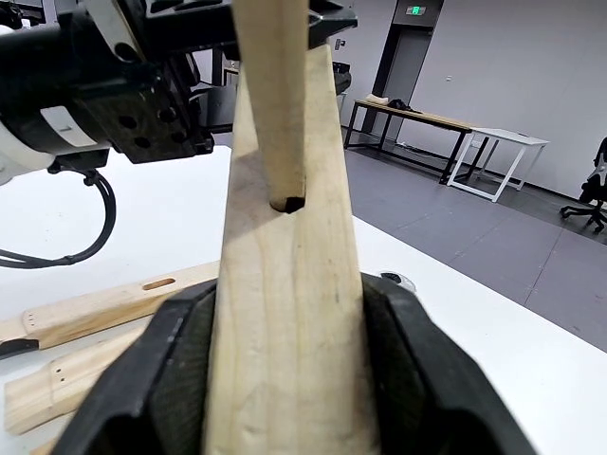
How far is pixel (15, 355) from where the picture was taken, in mm?
The depth is 231mm.
distance camera pixel (64, 121)
(Unit: mm)
Around 139mm.
If I drew a straight line from pixel (75, 354) to pixel (321, 318), how long would it be, in mm?
I'd say 238mm.
Determine whether pixel (124, 285) or pixel (321, 318) is closer to the camera.
Pixel (321, 318), by the look of it.
From the camera's point of view, which is nearer: pixel (75, 354) or pixel (237, 195)?
Pixel (237, 195), it seems.
